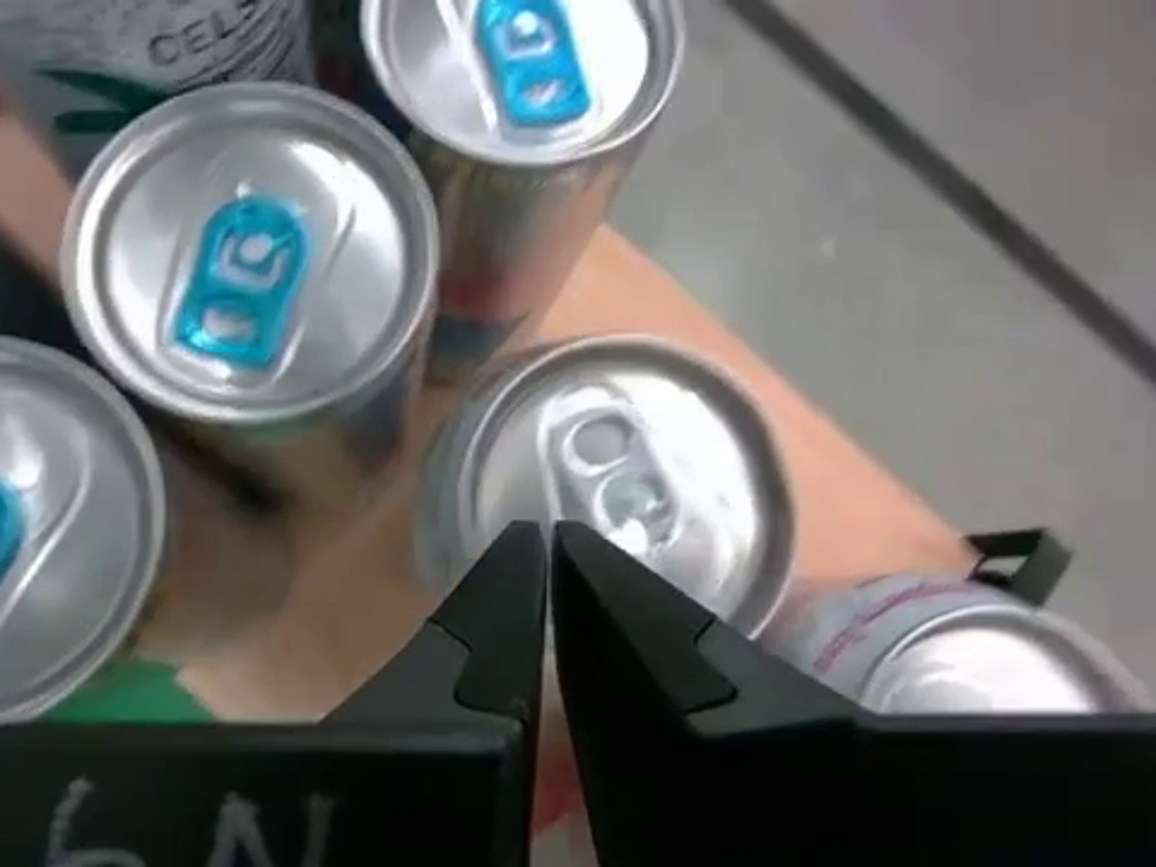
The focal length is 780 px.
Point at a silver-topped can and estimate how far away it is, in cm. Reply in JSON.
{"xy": [254, 227], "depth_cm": 11.1}
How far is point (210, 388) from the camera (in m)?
0.107
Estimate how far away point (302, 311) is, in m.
0.110
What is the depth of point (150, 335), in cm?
10.7
